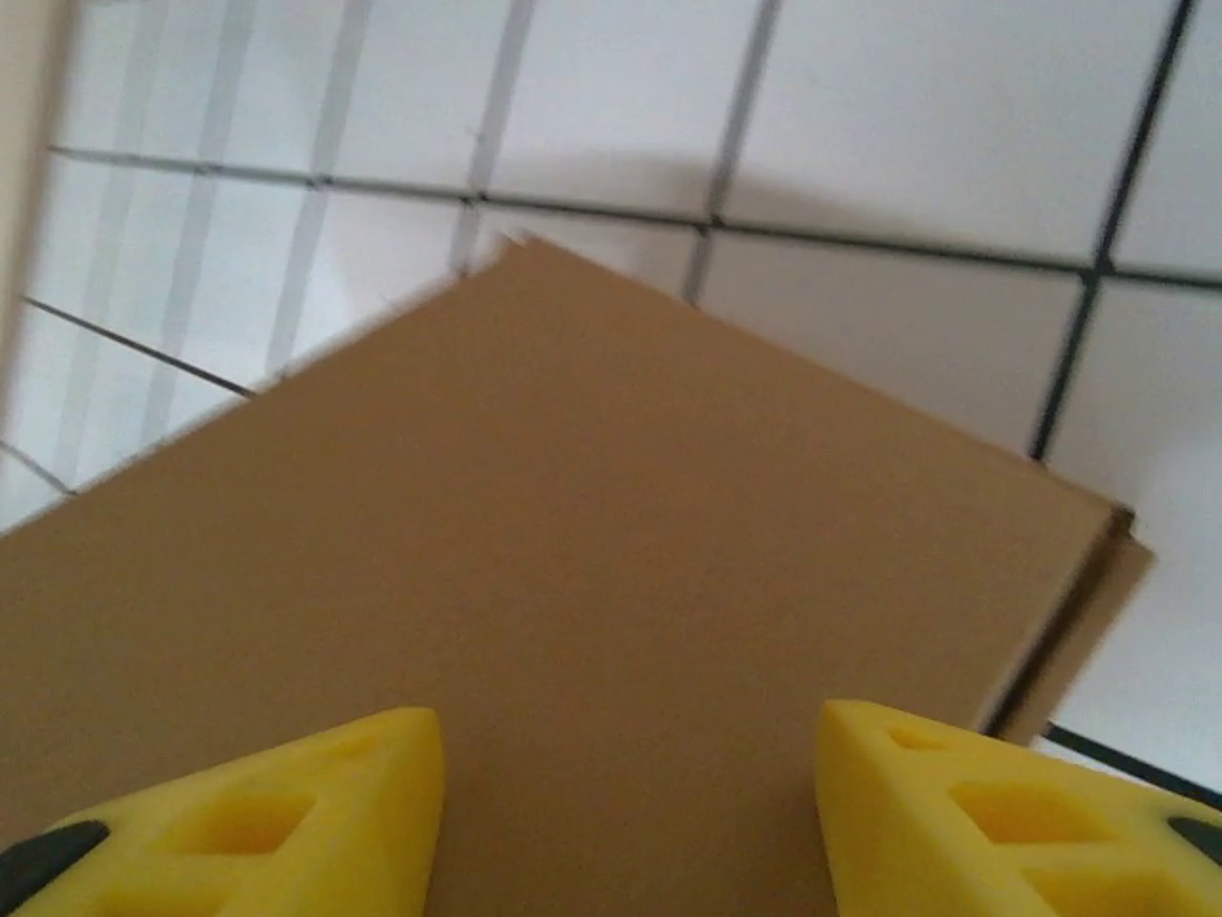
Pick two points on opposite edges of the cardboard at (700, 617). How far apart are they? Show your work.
Physical span ≈ 18.6 cm
Endpoints: (70, 502), (1063, 684)
Span in pixels = √((1063 − 70)² + (684 − 502)²) = 1010 px
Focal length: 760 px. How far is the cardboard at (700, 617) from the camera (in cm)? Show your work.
Distance from the camera = focal length × physical span ÷ span in pixels = 760 × 18.6 ÷ 1010 = 14.0 cm
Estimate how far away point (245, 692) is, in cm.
11.6
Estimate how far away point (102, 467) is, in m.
0.431
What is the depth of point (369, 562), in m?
0.131
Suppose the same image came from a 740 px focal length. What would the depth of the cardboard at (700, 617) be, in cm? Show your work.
Distance from the camera = focal length × physical span ÷ span in pixels = 740 × 18.6 ÷ 1010 = 13.6 cm
